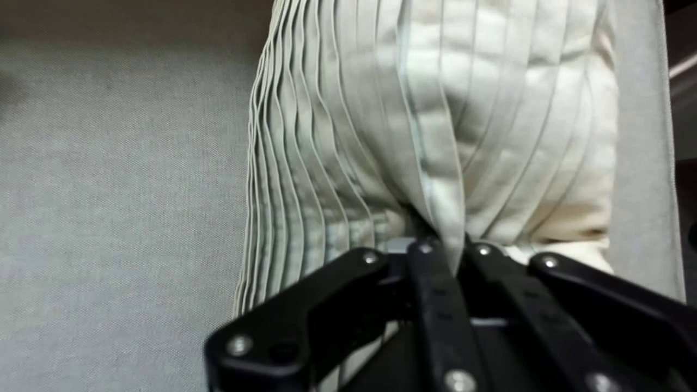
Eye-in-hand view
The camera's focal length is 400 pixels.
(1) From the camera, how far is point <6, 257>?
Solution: 0.276 m.
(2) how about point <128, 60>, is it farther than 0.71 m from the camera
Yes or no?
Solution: No.
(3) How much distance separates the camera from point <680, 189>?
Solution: 1.061 m.
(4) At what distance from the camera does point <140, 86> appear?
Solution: 0.320 m.
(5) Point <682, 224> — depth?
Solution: 1.045 m.
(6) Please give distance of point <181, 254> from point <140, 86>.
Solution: 0.139 m.
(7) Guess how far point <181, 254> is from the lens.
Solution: 0.313 m.
